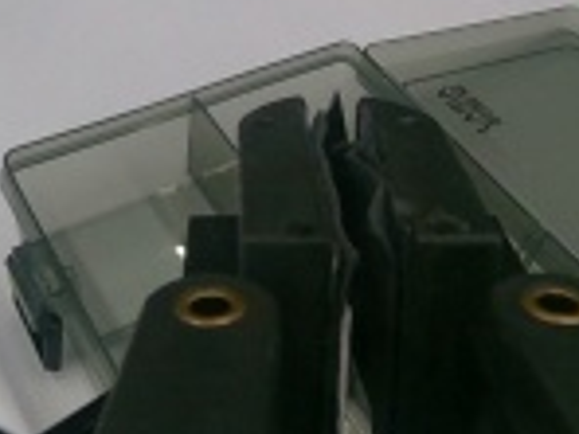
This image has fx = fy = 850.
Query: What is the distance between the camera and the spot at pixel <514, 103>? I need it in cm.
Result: 33.7cm
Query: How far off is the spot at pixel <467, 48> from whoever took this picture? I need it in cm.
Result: 34.4cm
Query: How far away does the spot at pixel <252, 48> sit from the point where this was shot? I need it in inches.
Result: 14.1in
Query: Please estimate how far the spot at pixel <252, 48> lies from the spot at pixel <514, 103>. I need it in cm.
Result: 11.0cm
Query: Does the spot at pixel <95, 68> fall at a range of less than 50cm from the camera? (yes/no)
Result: yes
